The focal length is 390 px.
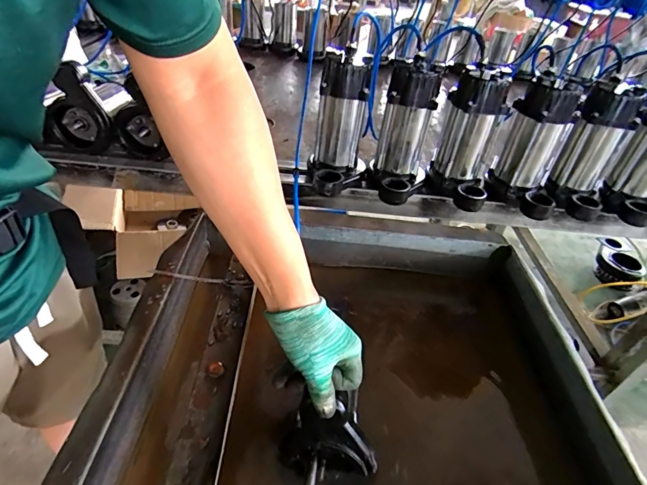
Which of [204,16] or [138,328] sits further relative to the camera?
[138,328]

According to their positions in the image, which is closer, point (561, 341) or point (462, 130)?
point (561, 341)

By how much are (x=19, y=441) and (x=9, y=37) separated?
51.31 inches

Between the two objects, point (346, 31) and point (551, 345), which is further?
point (346, 31)

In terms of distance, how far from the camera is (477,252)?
28.01 inches

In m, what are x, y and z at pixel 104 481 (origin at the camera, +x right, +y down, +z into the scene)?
(-0.219, 0.238, 0.386)

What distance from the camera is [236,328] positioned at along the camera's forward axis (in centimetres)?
48.8

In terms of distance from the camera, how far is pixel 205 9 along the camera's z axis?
0.302 m

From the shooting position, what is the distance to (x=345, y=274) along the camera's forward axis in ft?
2.698

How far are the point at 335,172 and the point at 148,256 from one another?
3.049ft

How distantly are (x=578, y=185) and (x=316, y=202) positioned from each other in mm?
552

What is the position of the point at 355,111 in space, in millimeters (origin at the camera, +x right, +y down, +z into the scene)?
(59, -240, 711)

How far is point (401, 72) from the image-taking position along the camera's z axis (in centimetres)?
68.1

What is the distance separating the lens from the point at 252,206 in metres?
0.380

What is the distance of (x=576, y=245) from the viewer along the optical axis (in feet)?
7.035

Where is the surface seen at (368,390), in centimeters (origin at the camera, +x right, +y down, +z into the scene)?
(7.2, 23.6, 61.7)

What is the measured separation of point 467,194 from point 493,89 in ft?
0.617

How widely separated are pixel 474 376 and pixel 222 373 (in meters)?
0.551

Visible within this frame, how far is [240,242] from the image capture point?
0.401m

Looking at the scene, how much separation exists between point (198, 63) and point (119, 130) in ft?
1.680

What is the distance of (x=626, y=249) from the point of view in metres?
1.983

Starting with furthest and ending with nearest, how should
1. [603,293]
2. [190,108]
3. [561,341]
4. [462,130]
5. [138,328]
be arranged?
[603,293] > [462,130] > [561,341] > [138,328] > [190,108]

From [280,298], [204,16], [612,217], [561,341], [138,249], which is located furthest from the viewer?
[138,249]
